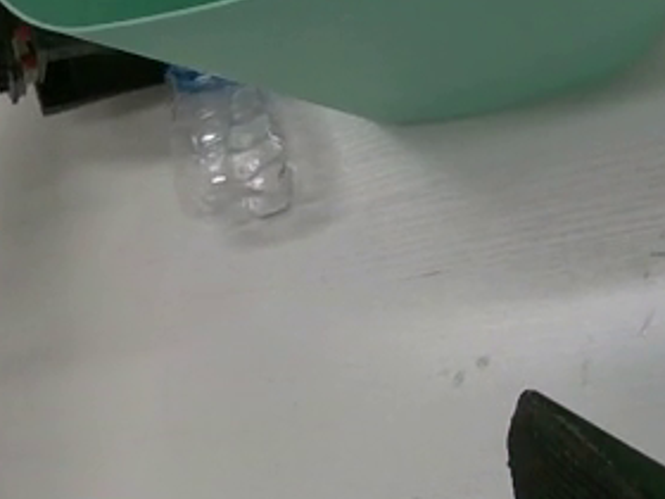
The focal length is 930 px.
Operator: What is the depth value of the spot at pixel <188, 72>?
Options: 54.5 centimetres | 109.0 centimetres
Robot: 54.5 centimetres
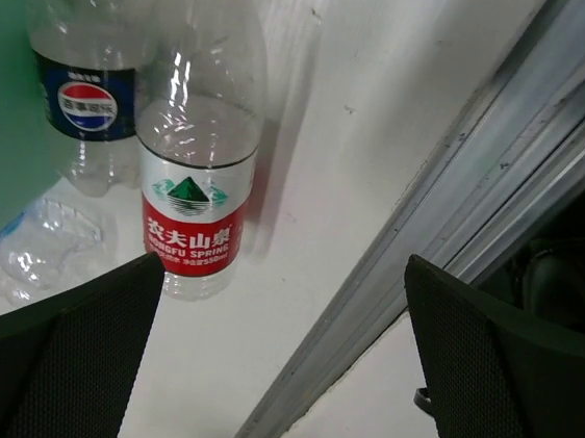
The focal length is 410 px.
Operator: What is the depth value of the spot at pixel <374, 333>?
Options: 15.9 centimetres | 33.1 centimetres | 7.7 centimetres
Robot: 33.1 centimetres
